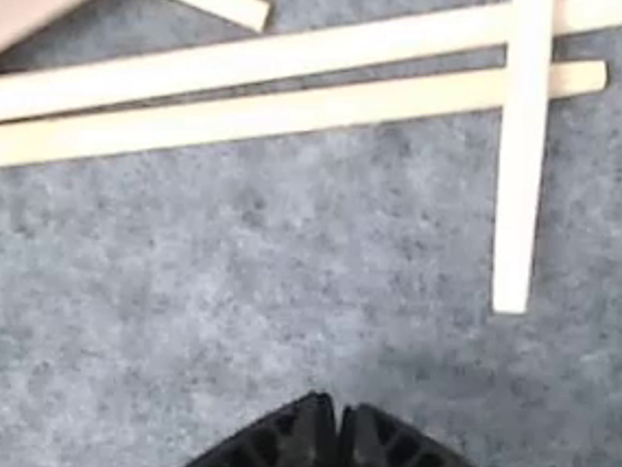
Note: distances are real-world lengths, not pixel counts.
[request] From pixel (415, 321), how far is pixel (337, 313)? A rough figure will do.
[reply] 1 cm
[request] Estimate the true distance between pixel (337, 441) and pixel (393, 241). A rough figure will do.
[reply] 3 cm
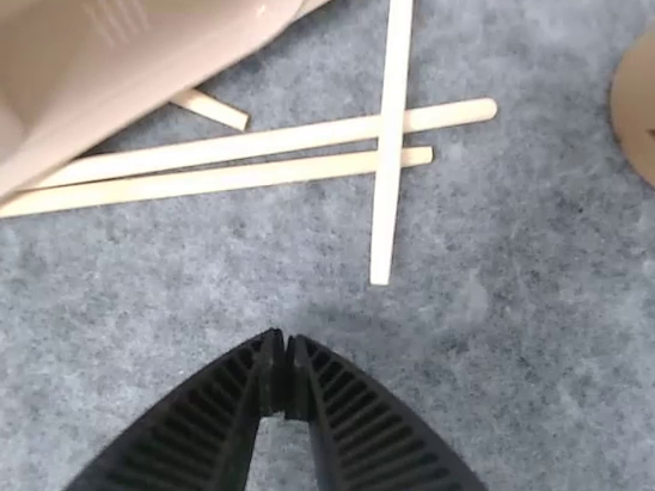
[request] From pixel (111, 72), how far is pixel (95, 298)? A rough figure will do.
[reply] 6 cm
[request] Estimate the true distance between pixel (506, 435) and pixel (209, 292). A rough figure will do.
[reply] 8 cm
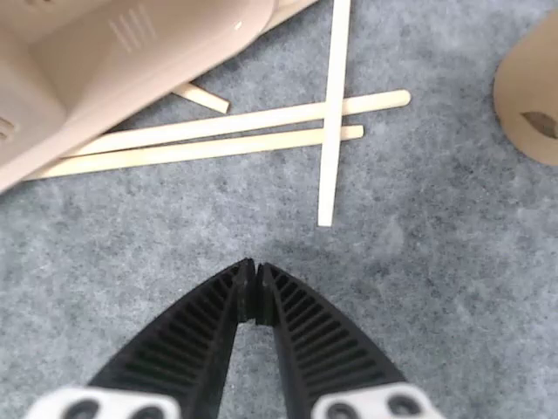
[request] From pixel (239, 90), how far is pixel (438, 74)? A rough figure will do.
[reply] 7 cm
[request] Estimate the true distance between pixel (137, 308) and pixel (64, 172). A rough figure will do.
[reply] 5 cm
